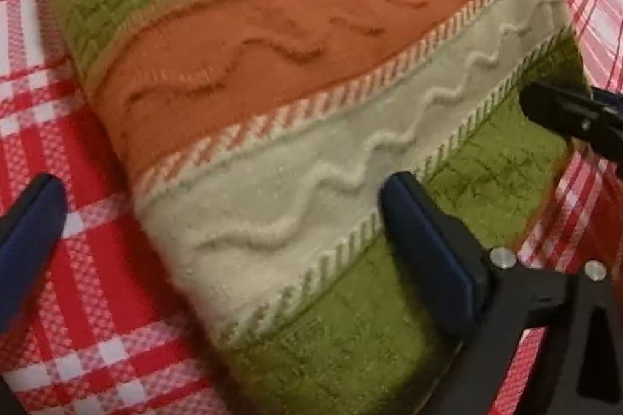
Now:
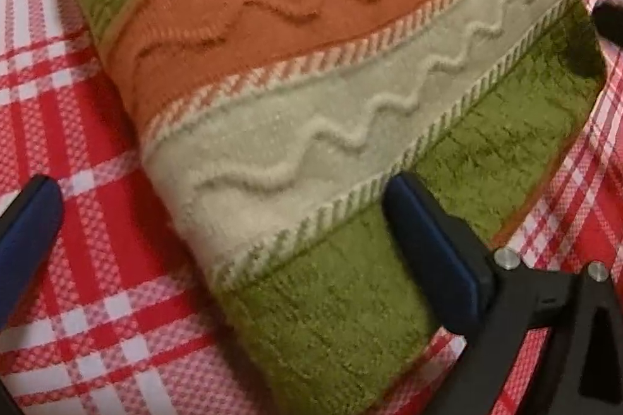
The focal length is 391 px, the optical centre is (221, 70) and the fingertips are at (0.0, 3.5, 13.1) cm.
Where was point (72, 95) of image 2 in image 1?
[56, 131]
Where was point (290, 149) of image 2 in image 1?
[293, 201]
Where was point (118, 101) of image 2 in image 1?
[105, 139]
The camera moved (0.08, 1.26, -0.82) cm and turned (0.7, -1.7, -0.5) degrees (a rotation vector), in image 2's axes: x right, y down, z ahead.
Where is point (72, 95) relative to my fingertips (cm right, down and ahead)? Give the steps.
Match in image 1: (56, 131)
Lens distortion: large, but it mostly cancels out here
Without the rotation = (56, 131) rotated by (-0.7, 1.7, 0.5) degrees = (69, 134)
Disparity in y = 134 − 95 = 39 px
Pixels from centre = 134 − 70 = 64 px
Depth = (focal length × move down − pixels from centre × move ahead) ÷ disparity = (391 × 1.26 − 64 × (-0.82)) ÷ 39 = (492.66 − (-52.48)) ÷ 39 = 545.14 ÷ 39 = 14.0 cm
Right of the camera ≈ -5.6 cm
Down from the camera ≈ 0.9 cm
Offset = (right, down, depth) − fingertips = (-5.6, 0.9, 14.0) − (0.0, 3.5, 13.1) = (-5.6, -2.6, 0.9) cm
Between the fingers? no
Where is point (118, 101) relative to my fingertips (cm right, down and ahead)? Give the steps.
Match in image 1: (105, 139)
Lens distortion: small
Without the rotation = (105, 139) rotated by (-0.7, 1.7, 0.5) degrees = (117, 142)
Disparity in y = 142 − 101 = 41 px
Pixels from centre = 142 − 70 = 72 px
Depth = (focal length × move down − pixels from centre × move ahead) ÷ disparity = (391 × 1.26 − 72 × (-0.82)) ÷ 41 = (492.66 − (-59.04)) ÷ 41 = 551.7 ÷ 41 = 13.5 cm
Right of the camera = (x − centre x) × depth ÷ focal length = (118 − 221) × 13.5 ÷ 391 = -3.6 cm
Down from the camera = (y − centre y) × depth ÷ focal length = (101 − 70) × 13.5 ÷ 391 = 1.1 cm
Offset = (right, down, depth) − fingertips = (-3.6, 1.1, 13.5) − (0.0, 3.5, 13.1) = (-3.6, -2.4, 0.4) cm
Between the fingers? no
